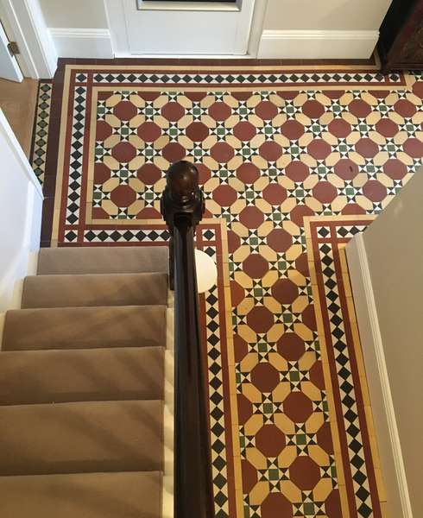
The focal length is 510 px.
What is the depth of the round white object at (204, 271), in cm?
226.6
